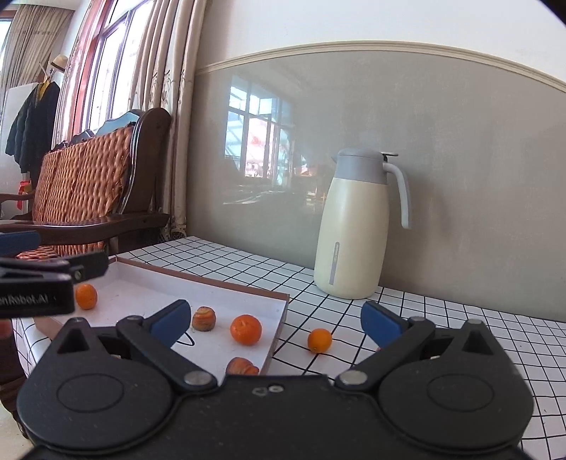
i need the depth for the cream thermos jug at x=350, y=230 Answer: 44.8 cm
Is the woven orange cushion at x=81, y=180 set back farther from the camera than pixel x=133, y=201? (yes/no) Answer: yes
how far is pixel x=133, y=201 from the small orange at x=86, y=296 in real life Answer: 45.6 cm
What's the camera's distance to the brownish stubby fruit at x=204, y=318? Answer: 33.3 cm
Of pixel x=324, y=288 and pixel x=210, y=88, which lies nearer to the camera? Answer: pixel x=324, y=288
Is the small orange at x=86, y=296 less than 21 cm out from the lens? (yes/no) Answer: no
